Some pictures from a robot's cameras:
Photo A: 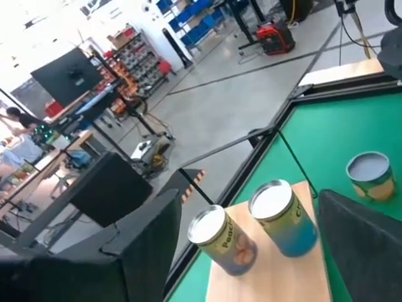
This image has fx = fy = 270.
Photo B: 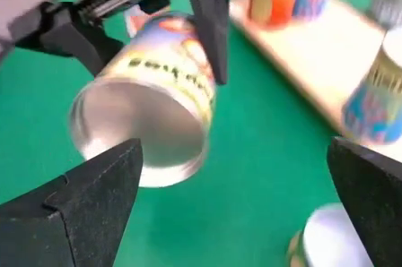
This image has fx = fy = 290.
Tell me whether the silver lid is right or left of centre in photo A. right
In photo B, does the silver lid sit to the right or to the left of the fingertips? left
